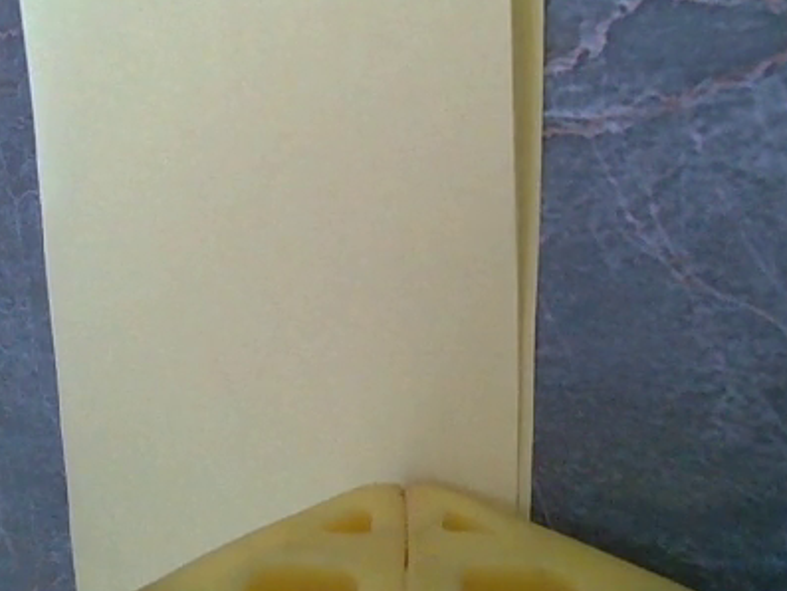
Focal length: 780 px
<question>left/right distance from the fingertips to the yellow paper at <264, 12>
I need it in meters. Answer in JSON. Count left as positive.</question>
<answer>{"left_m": 0.015}</answer>
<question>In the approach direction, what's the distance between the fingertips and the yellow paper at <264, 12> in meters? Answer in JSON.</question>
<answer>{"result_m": 0.009}</answer>
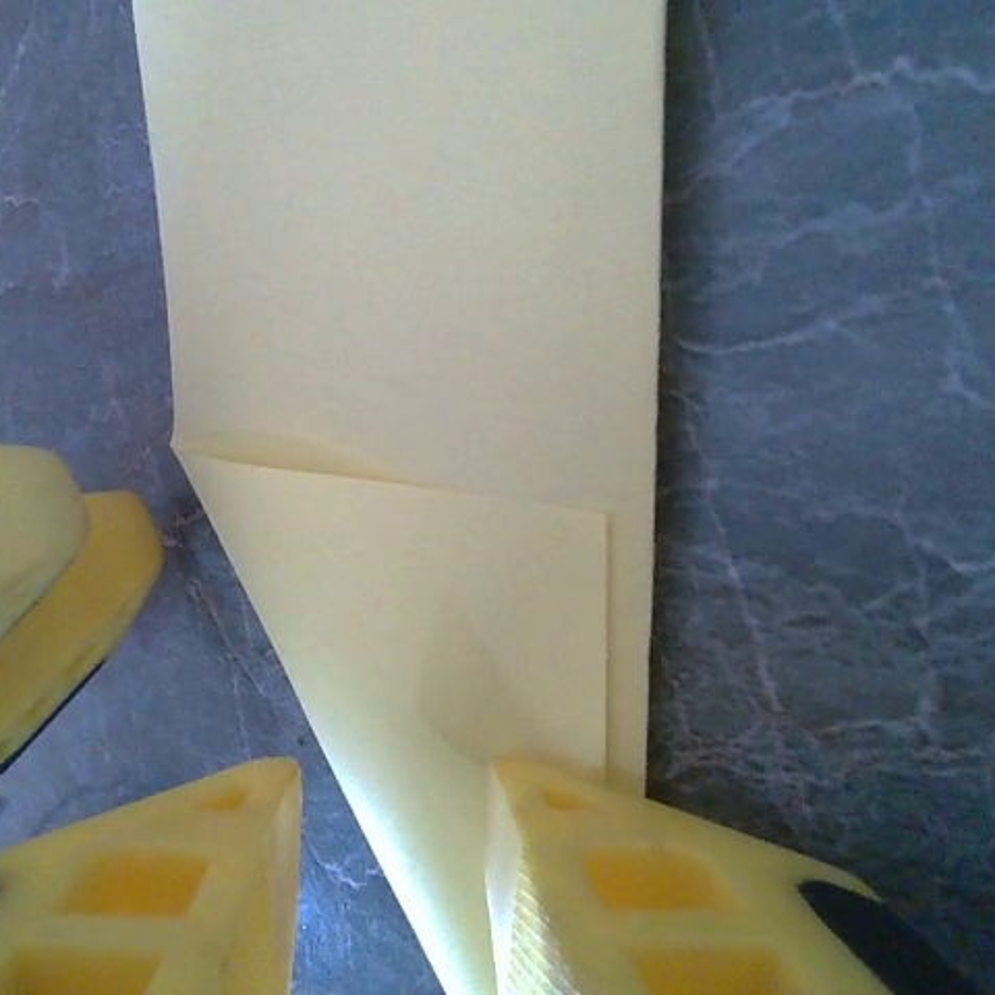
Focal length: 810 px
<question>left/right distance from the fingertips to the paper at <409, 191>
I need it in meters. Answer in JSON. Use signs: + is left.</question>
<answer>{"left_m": -0.002}</answer>
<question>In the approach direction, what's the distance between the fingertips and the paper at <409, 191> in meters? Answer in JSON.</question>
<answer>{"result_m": 0.037}</answer>
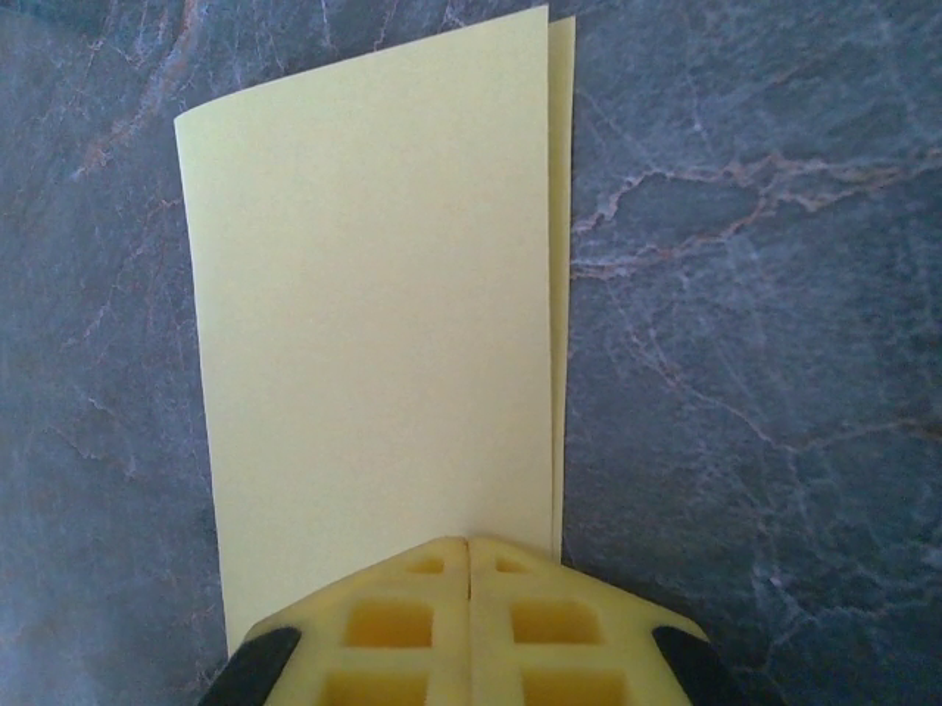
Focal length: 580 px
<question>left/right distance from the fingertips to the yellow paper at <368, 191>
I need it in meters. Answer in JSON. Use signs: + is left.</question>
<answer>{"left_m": 0.015}</answer>
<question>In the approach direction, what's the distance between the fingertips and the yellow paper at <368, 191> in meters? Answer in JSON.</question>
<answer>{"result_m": 0.009}</answer>
